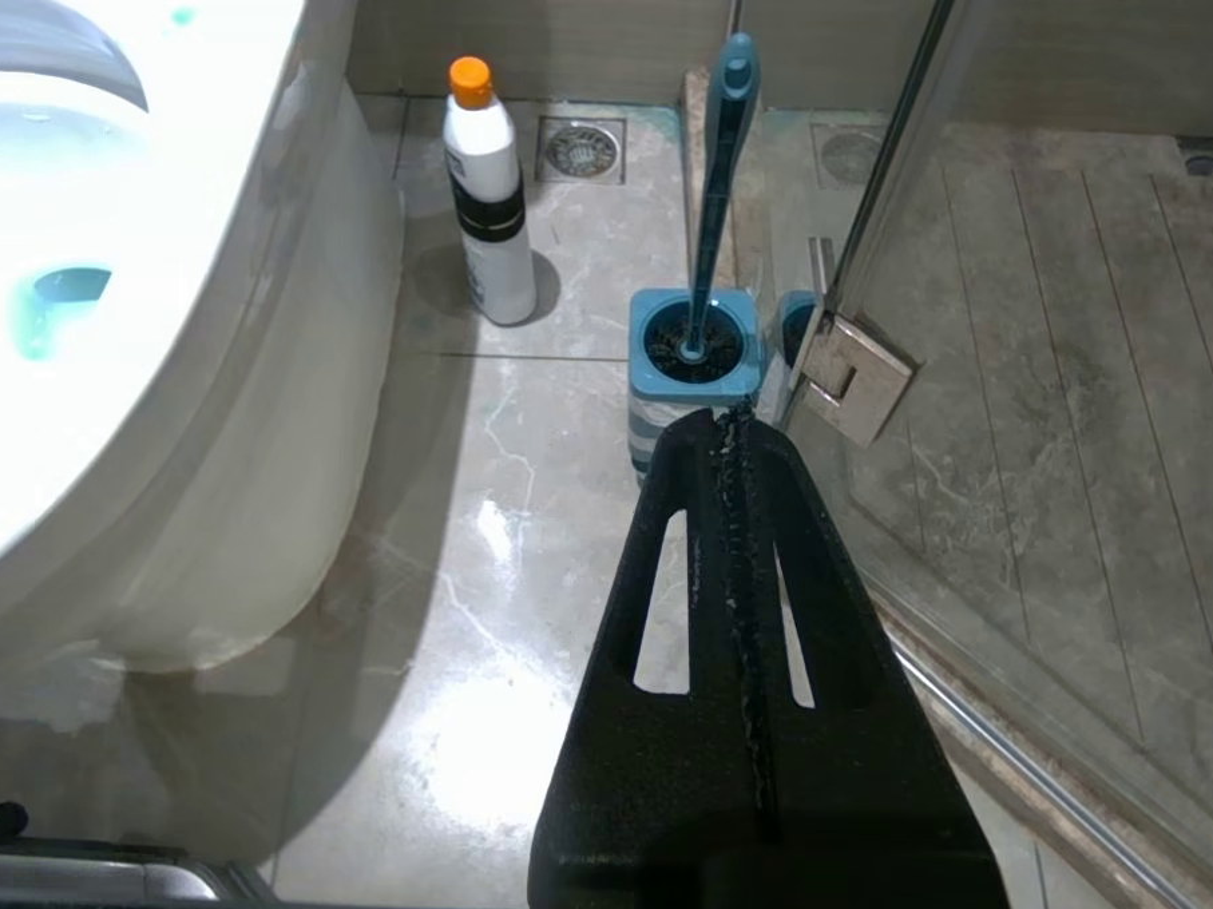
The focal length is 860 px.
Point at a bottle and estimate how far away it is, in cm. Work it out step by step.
Position in the image: (476, 118)
Edges: (453, 196), (522, 185)
Size in pixels = √((522 - 453)² + (196 - 185)²) = 70 px
True size ≈ 5.6 cm
Distance = focal length · true size / size in pixels = 860 · 5.6 / 70 = 68.8 cm
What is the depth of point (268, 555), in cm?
61.5
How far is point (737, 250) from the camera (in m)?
0.84
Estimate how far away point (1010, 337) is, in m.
0.40
